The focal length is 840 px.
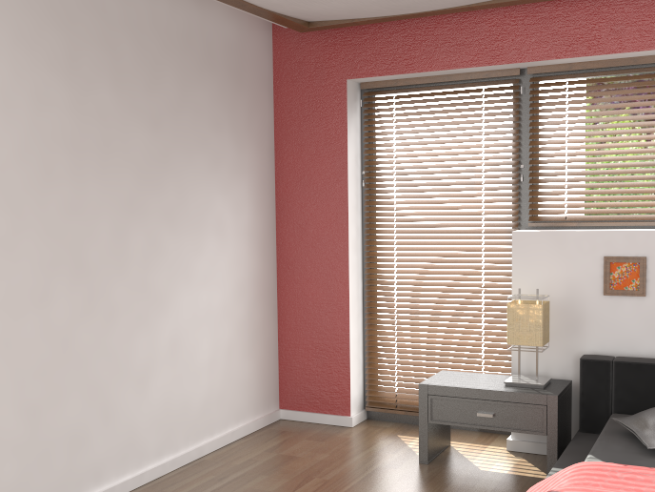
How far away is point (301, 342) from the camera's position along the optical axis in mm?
5295

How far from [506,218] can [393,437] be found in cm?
142

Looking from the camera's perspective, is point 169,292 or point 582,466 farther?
point 169,292

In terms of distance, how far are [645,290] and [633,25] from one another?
52.7 inches

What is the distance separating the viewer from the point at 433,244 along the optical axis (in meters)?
5.08

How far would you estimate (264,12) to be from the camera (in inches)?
175

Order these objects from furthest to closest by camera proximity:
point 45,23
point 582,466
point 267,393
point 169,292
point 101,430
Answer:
point 267,393 → point 169,292 → point 101,430 → point 45,23 → point 582,466

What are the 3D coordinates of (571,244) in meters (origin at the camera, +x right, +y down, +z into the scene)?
(1.27, -0.01, 4.48)

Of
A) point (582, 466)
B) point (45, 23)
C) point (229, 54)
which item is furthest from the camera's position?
point (229, 54)

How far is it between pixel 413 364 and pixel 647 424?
1.73 metres

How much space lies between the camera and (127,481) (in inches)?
156

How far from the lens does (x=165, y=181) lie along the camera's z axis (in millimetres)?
4268

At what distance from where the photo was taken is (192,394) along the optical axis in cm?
449

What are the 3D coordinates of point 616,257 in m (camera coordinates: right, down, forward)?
(1.47, 0.06, 4.38)

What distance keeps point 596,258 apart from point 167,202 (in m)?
2.22

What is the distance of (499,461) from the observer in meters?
4.46

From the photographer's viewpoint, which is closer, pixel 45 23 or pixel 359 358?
pixel 45 23

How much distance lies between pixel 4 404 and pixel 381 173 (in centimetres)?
274

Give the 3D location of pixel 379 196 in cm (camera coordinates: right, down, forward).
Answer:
(32, -30, 522)

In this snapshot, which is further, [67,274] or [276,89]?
[276,89]

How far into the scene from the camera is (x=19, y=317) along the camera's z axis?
336cm

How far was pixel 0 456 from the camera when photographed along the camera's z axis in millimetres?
3266

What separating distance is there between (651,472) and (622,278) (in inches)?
55.5
